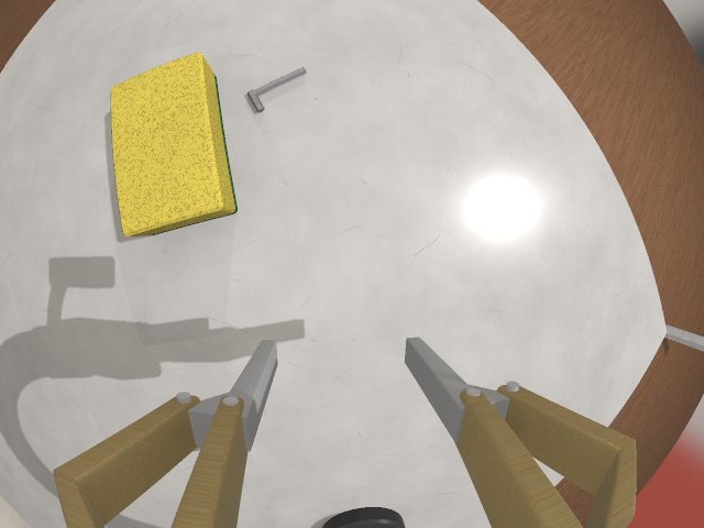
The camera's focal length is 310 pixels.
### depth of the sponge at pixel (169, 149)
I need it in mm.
150 millimetres

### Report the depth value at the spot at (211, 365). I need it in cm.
20.4 centimetres

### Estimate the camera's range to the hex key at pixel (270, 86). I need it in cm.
18.4 centimetres

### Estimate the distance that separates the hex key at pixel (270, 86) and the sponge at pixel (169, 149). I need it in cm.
8.4 centimetres

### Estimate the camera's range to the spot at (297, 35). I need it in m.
0.187 metres

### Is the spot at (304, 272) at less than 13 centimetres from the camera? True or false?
false

